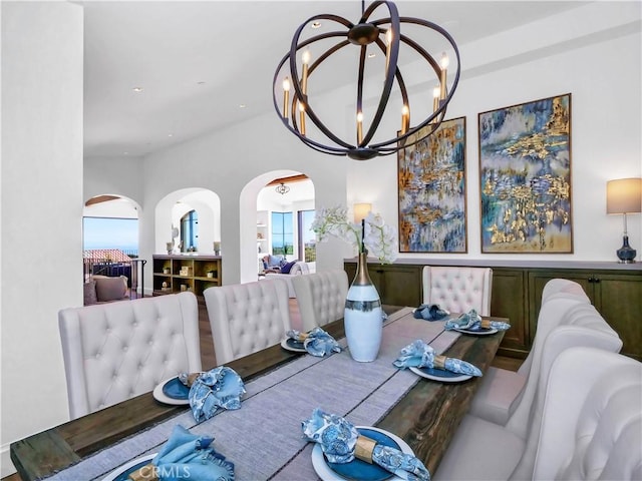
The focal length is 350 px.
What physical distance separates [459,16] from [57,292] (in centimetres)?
392

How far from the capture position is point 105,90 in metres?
4.50

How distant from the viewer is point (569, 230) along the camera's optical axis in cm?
337

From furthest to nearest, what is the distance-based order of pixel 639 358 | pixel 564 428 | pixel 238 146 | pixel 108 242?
pixel 108 242, pixel 238 146, pixel 639 358, pixel 564 428

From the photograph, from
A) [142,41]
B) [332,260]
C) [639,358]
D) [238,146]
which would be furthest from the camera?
[238,146]

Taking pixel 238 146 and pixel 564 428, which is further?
pixel 238 146

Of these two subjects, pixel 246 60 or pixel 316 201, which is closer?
pixel 246 60

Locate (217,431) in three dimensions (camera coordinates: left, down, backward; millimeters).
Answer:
(270, 498, -914)

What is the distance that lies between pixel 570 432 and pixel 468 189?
3456 millimetres

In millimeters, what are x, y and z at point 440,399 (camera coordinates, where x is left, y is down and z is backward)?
(-374, 495, -1093)

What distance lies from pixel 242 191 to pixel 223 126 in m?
1.24

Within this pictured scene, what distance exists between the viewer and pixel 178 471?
2.21 ft

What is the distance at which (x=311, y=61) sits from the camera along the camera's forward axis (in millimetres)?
3992

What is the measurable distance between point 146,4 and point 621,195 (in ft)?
14.0

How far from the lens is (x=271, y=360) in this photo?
145 cm

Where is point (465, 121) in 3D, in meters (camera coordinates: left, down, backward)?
(-1.63, -1.34, -3.94)

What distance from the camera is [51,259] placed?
2230mm

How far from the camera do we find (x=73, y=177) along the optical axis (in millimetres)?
2340

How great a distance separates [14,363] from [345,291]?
7.14 feet

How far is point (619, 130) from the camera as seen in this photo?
3.18 m

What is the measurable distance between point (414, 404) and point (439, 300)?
1886mm

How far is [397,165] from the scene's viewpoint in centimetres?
443

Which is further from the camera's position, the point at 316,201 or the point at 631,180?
the point at 316,201
